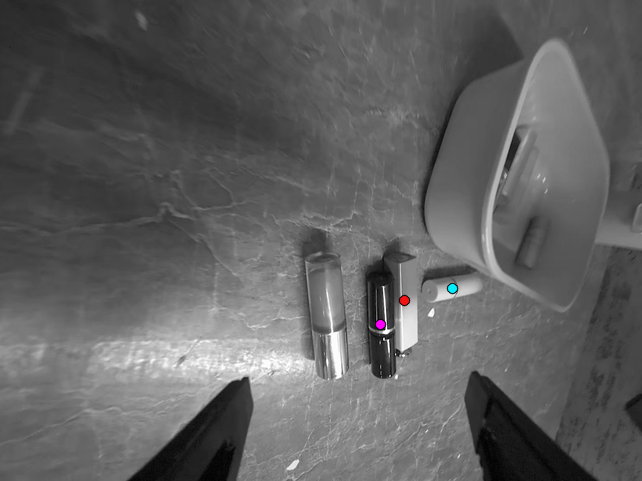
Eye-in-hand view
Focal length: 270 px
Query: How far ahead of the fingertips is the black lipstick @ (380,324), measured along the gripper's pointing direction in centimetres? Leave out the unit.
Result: 8.7
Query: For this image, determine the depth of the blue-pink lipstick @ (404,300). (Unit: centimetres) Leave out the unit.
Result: 20.5
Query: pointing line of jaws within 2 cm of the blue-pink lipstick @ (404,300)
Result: nope
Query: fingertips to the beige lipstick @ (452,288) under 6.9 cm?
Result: nope
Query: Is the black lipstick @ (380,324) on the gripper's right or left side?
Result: right
